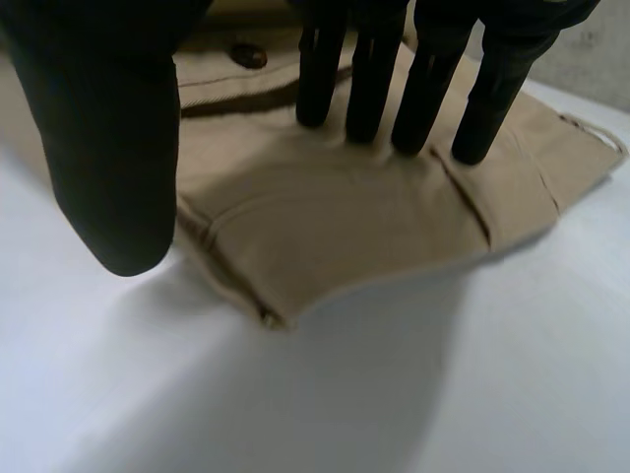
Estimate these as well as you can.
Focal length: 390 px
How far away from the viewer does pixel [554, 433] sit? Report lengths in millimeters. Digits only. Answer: 114
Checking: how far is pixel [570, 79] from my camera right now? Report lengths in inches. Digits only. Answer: 23.2
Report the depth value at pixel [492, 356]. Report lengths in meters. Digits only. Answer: 0.132
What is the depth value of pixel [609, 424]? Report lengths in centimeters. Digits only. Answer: 12.0
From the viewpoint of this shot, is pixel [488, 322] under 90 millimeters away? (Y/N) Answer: N
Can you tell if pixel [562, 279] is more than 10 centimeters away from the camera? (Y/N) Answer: Y
